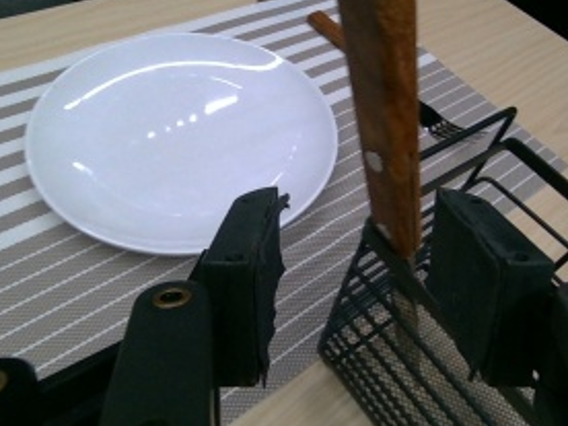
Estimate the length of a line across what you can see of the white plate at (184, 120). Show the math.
True span ≈ 19.7 cm
Edges: (36, 187), (322, 95)
Span in the image = √((322 - 36)² + (187 - 95)²) = 300 px
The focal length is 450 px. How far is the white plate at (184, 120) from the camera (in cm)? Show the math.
Distance from the camera = focal length × true span / span in the image = 450 × 19.7 / 300 = 29.6 cm
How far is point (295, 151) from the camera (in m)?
0.316
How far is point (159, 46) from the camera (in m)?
0.345
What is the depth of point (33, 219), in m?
0.263
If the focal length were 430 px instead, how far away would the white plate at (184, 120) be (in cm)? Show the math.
Distance from the camera = focal length × true span / span in the image = 430 × 19.7 / 300 = 28.2 cm
